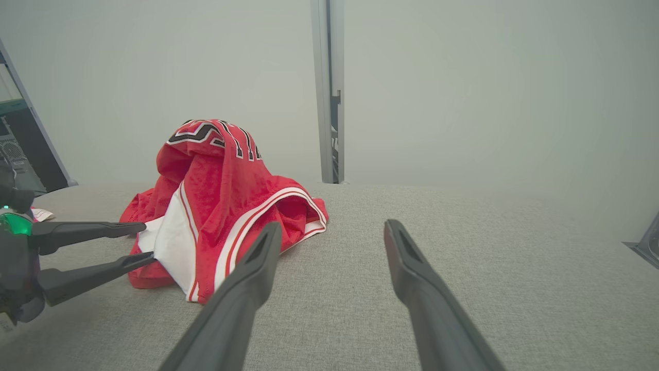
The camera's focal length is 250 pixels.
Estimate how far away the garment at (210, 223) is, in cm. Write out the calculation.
Real size ~ 16.2 cm
Edge pixels: (153, 287), (264, 165)
Size in the image = sqrt((264 - 153)**2 + (287 - 165)**2) = 165 px
Distance from the camera = focal length * real size / size in the image = 250 * 16.2 / 165 = 24.5 cm
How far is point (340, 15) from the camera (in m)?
0.595
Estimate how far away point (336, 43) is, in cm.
62.0
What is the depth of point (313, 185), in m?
0.461
